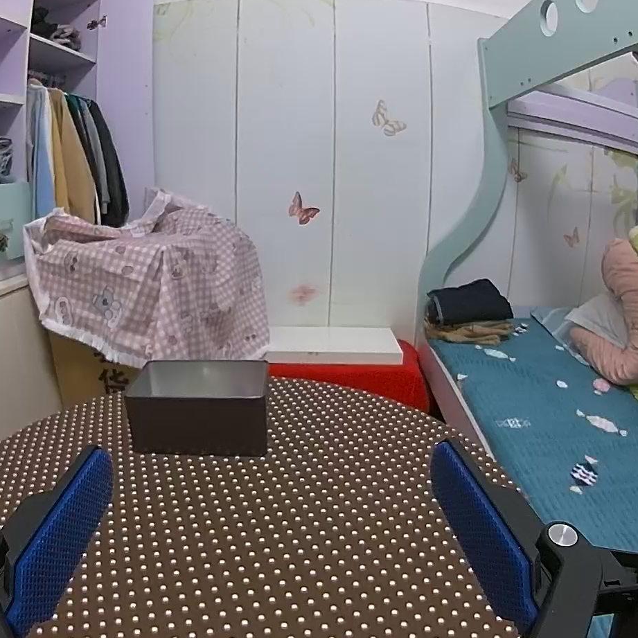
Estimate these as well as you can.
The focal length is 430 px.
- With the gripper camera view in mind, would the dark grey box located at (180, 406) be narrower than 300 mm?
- yes
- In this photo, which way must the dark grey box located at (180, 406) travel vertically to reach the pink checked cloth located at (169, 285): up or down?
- up
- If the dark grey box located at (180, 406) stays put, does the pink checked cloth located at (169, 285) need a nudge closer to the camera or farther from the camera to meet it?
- closer
